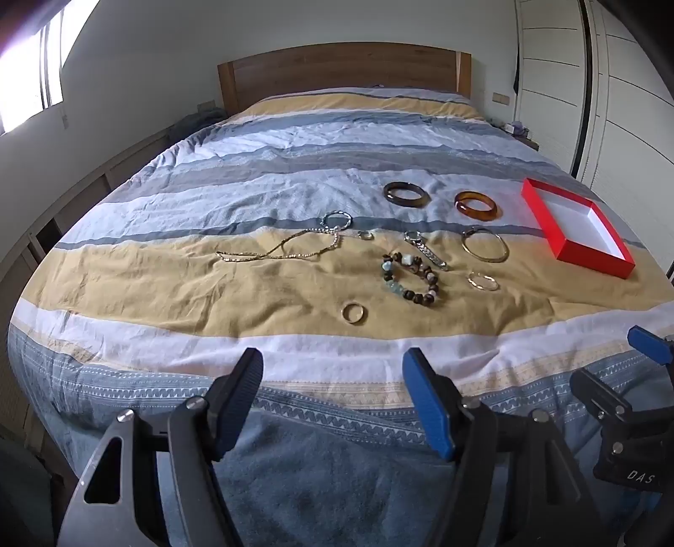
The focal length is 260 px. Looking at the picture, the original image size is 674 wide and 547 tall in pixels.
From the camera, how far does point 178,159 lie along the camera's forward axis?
76.7cm

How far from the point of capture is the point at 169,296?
0.268 m

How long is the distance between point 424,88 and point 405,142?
1.297 metres

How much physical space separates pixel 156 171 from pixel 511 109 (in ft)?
8.097

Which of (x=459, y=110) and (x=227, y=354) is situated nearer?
(x=227, y=354)

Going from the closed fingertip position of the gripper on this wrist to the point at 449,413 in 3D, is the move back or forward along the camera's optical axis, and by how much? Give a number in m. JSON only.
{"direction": "back", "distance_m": 0.062}

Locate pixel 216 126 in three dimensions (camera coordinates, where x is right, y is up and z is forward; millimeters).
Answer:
(-675, 911, 1182)

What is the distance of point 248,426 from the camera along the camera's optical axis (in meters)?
0.139

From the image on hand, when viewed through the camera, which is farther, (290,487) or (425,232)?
(425,232)

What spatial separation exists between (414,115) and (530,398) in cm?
132.7

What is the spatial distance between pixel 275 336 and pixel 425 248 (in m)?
0.204

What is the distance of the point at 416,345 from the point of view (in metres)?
0.208

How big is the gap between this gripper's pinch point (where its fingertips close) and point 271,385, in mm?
88

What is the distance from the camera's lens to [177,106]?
1.450 metres

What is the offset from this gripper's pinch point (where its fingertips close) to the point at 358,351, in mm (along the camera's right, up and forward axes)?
(21, -21, 78)

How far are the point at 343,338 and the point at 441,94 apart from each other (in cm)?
176.5

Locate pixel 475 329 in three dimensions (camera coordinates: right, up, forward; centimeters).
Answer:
(13.3, -4.3, 21.4)

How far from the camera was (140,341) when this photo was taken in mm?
218

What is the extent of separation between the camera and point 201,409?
0.223 feet

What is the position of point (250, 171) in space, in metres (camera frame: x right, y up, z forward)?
(-0.191, 0.259, 0.537)

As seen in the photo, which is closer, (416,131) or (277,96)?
(416,131)

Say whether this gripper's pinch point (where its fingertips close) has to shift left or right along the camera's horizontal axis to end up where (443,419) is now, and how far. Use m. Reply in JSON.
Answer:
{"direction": "right", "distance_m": 0.035}

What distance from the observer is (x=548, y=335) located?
195mm

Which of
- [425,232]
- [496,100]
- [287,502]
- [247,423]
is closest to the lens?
[287,502]

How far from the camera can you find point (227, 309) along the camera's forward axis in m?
0.249

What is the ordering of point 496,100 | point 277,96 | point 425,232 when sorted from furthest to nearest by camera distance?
point 496,100 → point 277,96 → point 425,232

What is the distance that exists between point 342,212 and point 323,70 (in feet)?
5.591
